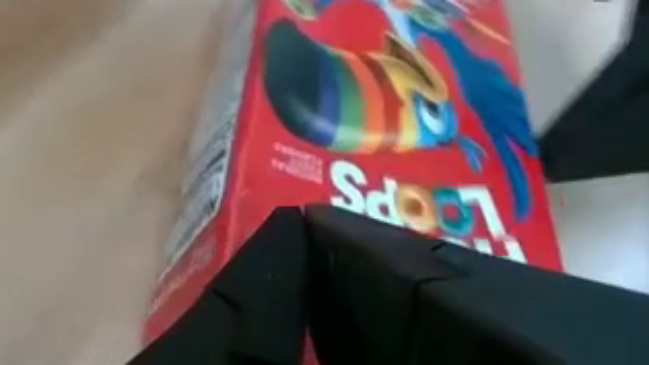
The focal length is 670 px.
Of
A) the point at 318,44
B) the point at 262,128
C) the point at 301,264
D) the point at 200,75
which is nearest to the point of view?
the point at 301,264

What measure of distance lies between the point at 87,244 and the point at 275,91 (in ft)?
0.168

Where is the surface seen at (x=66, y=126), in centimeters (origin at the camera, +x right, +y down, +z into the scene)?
(-6.1, -1.3, 15.0)

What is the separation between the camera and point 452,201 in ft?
0.456

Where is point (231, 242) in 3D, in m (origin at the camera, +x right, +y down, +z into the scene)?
(-0.015, 0.009, 0.108)

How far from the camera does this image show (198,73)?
18.1 centimetres

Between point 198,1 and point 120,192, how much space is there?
77 millimetres

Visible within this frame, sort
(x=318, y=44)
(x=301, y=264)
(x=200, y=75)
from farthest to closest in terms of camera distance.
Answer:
(x=200, y=75) > (x=318, y=44) > (x=301, y=264)

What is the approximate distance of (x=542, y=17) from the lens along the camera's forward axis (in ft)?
0.997

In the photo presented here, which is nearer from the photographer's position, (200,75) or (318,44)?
(318,44)

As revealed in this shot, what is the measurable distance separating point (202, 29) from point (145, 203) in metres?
0.065

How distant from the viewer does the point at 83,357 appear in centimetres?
12.5

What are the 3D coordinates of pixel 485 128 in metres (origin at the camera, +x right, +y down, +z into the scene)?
(0.036, -0.013, 0.158)

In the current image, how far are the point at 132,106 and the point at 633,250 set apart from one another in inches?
6.57

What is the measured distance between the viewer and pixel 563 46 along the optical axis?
297mm

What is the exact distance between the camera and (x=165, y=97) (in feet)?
0.557

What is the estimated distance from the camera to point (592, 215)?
23.1 cm

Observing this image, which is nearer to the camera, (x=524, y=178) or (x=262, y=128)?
(x=262, y=128)

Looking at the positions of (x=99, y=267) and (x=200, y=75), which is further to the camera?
(x=200, y=75)

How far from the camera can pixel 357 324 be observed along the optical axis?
7.4cm

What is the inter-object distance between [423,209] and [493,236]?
0.016 m

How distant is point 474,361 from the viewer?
4.8 cm

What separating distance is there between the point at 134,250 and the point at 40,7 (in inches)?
2.89
